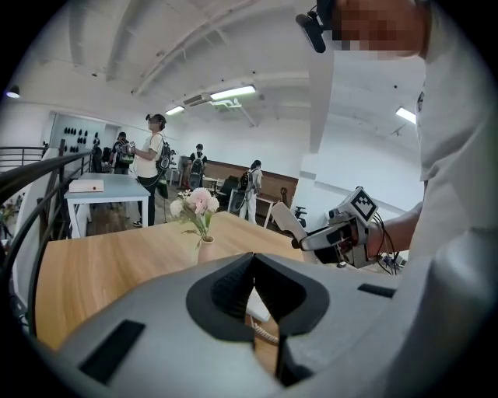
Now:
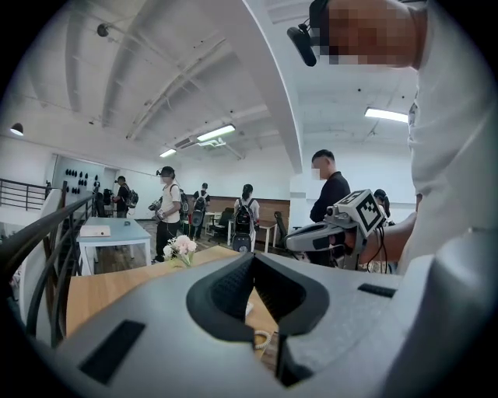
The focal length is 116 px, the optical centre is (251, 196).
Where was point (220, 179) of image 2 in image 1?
[227, 144]
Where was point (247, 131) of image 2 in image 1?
[268, 97]
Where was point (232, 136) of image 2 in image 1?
[250, 99]
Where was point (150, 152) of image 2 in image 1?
[156, 109]
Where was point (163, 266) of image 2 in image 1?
[165, 228]
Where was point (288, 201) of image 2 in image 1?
[296, 180]
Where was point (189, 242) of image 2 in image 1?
[210, 198]
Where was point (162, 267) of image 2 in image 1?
[163, 229]
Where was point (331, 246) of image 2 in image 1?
moved
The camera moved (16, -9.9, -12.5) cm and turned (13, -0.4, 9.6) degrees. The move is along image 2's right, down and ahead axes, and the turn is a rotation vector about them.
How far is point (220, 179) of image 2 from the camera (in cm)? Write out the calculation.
In image 1: (227, 144)
Lens distortion: small
Corrected for the turn = (227, 144) rotated by (-13, 0.4, -9.6) degrees = (224, 177)
Shift in x = 224 - 220 = 4 px, too small to triangulate
Estimated depth ≈ 427.8 cm
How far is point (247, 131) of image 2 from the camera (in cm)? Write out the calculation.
In image 1: (268, 97)
Lens distortion: too large to triangulate
Estimated depth ≈ 305.5 cm
